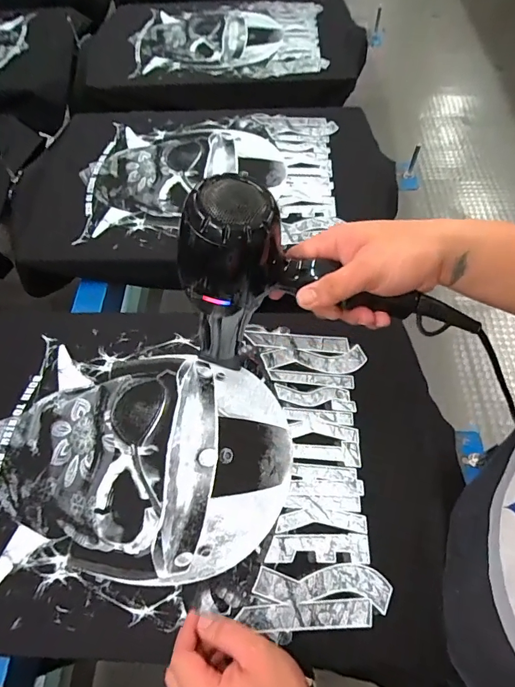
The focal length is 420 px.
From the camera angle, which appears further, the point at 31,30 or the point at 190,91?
the point at 31,30

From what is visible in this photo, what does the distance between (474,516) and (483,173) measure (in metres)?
2.151

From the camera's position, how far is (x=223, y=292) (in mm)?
395

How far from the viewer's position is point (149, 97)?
3.087 ft

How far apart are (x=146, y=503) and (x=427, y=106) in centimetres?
255.6

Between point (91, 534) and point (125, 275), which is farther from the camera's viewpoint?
point (125, 275)

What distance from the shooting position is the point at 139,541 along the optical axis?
467mm

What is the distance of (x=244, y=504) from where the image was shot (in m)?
0.479

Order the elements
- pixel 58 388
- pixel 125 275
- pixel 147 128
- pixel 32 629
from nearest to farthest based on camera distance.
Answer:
pixel 32 629 → pixel 58 388 → pixel 125 275 → pixel 147 128

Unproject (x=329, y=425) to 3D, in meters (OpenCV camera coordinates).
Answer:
(0.090, 0.102, 0.520)

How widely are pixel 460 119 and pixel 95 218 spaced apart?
2.242 m

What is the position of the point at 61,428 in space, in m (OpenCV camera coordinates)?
(-0.248, 0.108, 0.534)

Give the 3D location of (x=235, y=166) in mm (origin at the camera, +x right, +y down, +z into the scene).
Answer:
(-41, -327, 766)

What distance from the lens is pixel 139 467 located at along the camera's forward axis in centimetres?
50.6

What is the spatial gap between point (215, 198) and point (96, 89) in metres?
0.852

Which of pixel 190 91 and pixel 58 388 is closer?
pixel 58 388

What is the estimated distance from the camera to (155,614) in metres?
0.432

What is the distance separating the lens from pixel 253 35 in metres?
1.015

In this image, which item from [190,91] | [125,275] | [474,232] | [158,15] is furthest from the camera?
[158,15]

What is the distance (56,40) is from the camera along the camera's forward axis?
1.074 metres

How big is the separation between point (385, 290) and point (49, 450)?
0.442 meters

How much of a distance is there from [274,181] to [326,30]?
0.648 m

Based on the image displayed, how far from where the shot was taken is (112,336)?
0.600m
